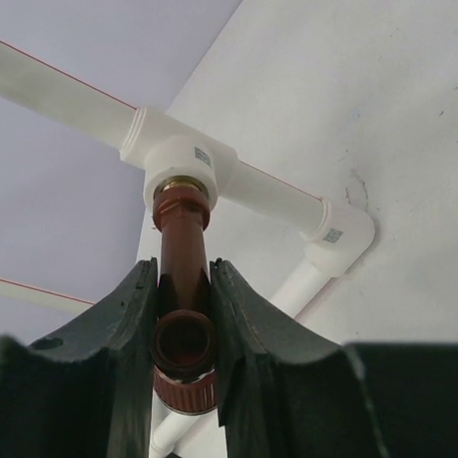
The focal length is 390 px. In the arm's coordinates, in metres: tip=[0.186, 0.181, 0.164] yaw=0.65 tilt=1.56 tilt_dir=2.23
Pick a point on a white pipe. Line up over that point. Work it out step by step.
White pipe: pixel (5, 71)
Going straight down, the gripper lands at: (447, 329)
Offset right in the picture ≈ -0.010 m
Offset up in the picture ≈ 0.087 m
Picture right, in the arm's axes = (cos(yaw), sin(yaw)) = (cos(0.65), sin(0.65)) = (0.796, 0.605)
Picture up, in the arm's axes = (-sin(yaw), cos(yaw)) = (-0.605, 0.796)
Move = offset right × picture right + offset up × picture up = -0.010 × (0.796, 0.605) + 0.087 × (-0.605, 0.796) = (-0.061, 0.063) m
Target = tip + move = (0.186, 0.181) + (-0.061, 0.063) = (0.125, 0.244) m
Length of the move = √((-0.061)² + 0.063²) = 0.088 m
Already lined up (within 0.02 m)? 0.088 ≥ 0.02, so no
